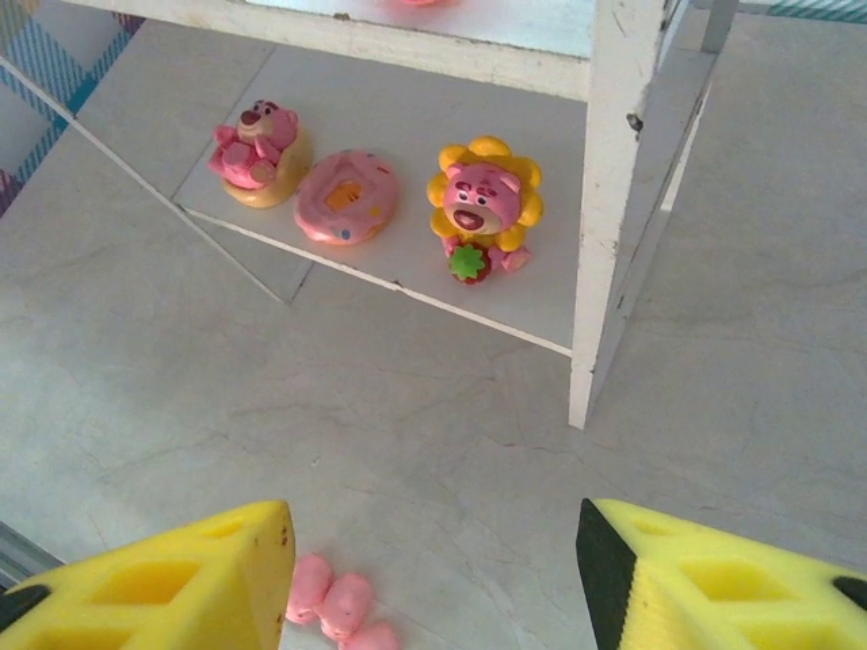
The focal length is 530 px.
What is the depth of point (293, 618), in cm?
37.9
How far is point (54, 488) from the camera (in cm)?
48.0
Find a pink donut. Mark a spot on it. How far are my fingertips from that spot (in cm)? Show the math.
Where the fingertips would meet: at (435, 527), depth ≈ 9.3 cm
Pink donut: at (347, 195), depth ≈ 30.8 cm
Ahead = object depth − fingertip depth = 30.8 − 9.3 = 21.5 cm
Right of the fingertips ≈ -4.8 cm
Down from the fingertips ≈ -11.1 cm
Straight-line distance = √(ahead² + right² + down²) = √(21.5² + (-4.8)² + (-11.1)²) = 24.7 cm
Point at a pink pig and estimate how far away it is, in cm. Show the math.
Location: (251, 145)
Edges: (229, 181), (272, 103)
Apparent size = √((272 − 229)² + (181 − 103)²) = 89 px
Physical size ≈ 5.3 cm
Distance from the camera = focal length × physical size ÷ apparent size = 530 × 5.3 ÷ 89 = 31.6 cm
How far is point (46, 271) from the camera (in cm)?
58.3
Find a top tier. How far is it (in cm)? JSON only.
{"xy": [516, 44], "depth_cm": 10.8}
